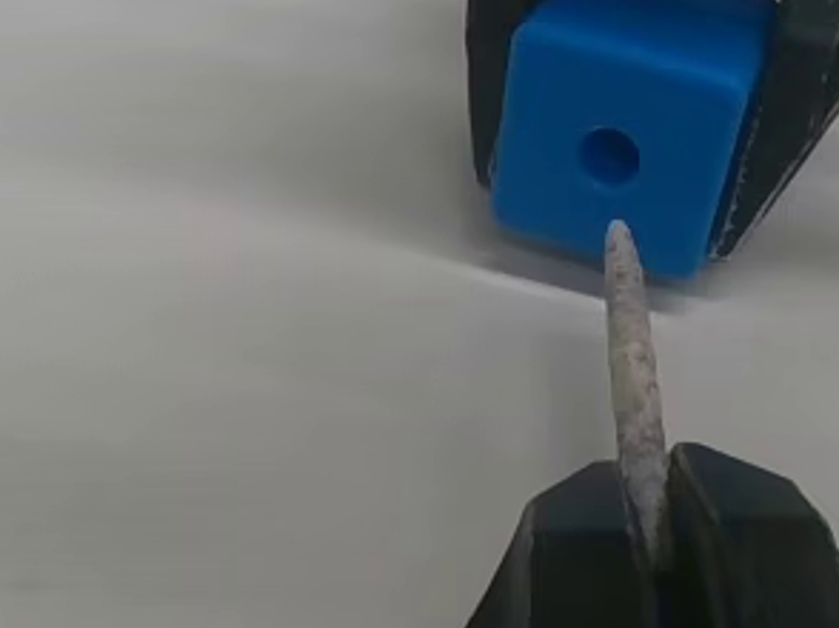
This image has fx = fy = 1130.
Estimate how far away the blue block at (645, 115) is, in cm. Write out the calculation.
Actual size ≈ 2.8 cm
Edge pixels: (508, 76), (735, 142)
Size in the image = √((735 - 508)² + (142 - 76)²) = 236 px
Depth = focal length · actual size / size in the image = 1130 · 2.8 / 236 = 13.4 cm
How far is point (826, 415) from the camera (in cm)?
13.9
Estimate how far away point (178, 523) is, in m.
0.116
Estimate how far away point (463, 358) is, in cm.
14.2
